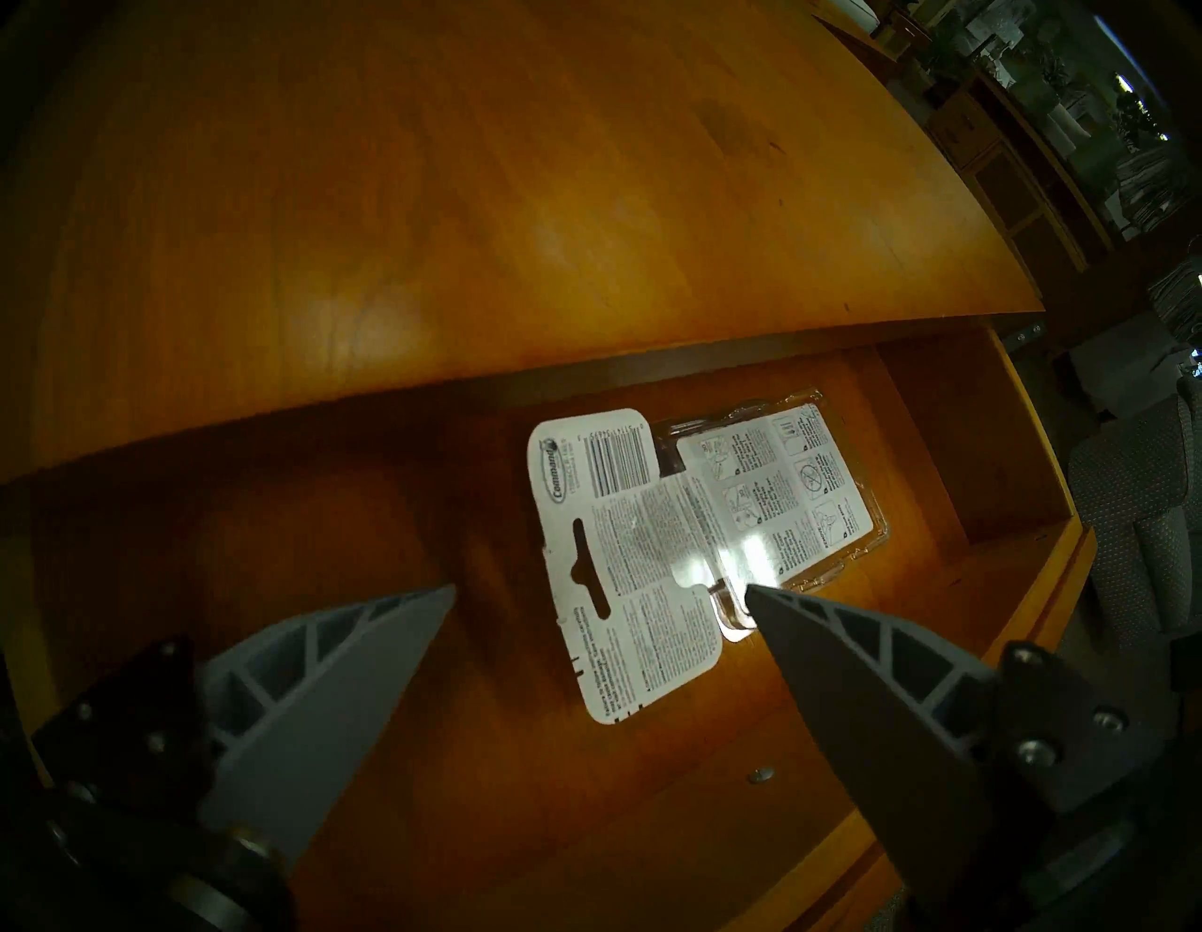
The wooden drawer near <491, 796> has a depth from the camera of 14.0 cm.
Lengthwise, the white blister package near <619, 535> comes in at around 9.9 cm.
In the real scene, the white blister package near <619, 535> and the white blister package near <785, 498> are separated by 8.3 cm, point to point.
